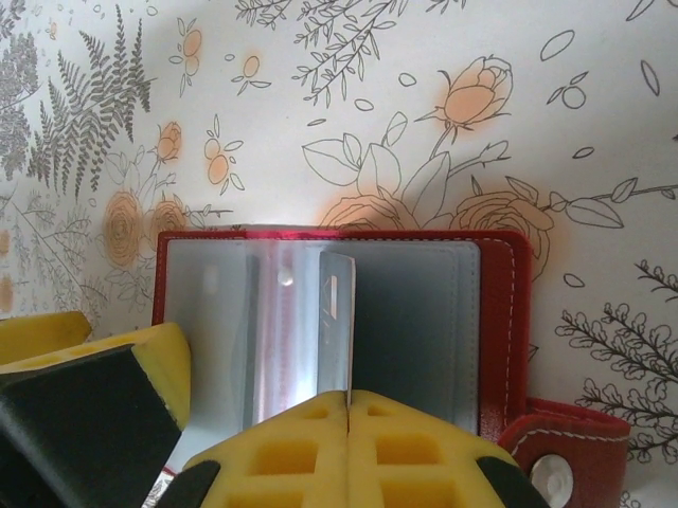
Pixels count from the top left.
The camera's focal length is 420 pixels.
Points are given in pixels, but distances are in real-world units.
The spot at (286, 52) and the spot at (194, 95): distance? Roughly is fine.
Approx. 54 millimetres.

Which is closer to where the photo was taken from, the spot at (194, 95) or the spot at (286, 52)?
The spot at (286, 52).

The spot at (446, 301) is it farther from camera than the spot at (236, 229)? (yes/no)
No.

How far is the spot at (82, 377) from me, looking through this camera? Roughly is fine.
Approx. 115 millimetres.

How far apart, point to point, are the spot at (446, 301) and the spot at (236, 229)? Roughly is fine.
Approx. 91 millimetres.

